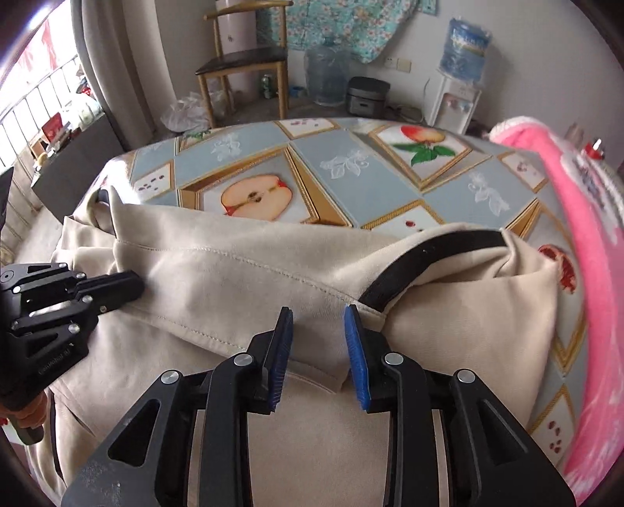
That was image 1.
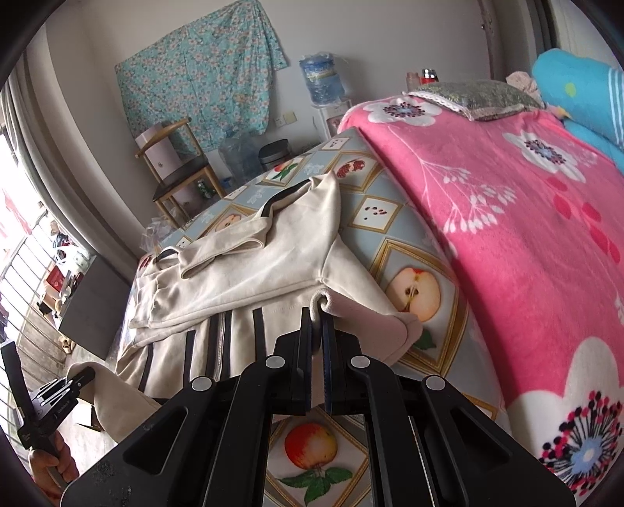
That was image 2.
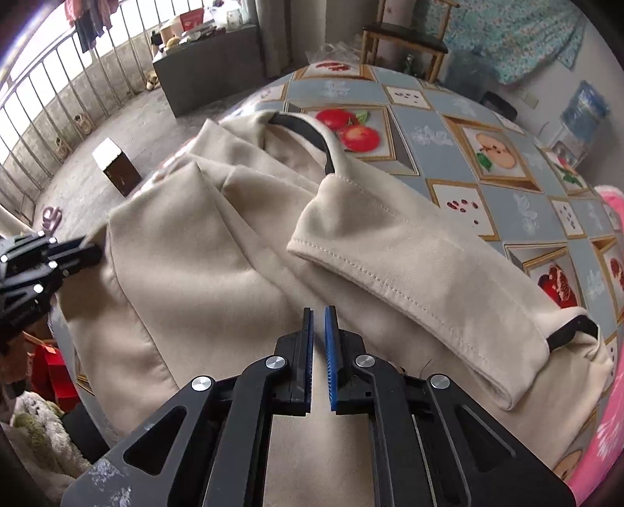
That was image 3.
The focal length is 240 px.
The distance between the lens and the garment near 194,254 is 136 mm.
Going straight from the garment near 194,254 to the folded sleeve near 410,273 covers 128 mm.
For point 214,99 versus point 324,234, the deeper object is point 214,99.
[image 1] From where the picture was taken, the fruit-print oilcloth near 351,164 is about 211 mm away.
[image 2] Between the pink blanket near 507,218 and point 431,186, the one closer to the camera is the pink blanket near 507,218.
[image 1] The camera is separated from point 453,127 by 1156 mm.
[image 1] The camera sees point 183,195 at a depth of 198 mm.
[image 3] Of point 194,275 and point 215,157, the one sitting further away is point 215,157.
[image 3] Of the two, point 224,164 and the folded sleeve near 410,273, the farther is point 224,164.
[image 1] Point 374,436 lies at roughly 96 mm from the camera.
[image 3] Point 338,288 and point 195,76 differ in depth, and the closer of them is point 338,288.
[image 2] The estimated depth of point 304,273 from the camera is 303 mm.
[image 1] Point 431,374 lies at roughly 73 mm from the camera.
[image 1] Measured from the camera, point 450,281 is 140 mm away.
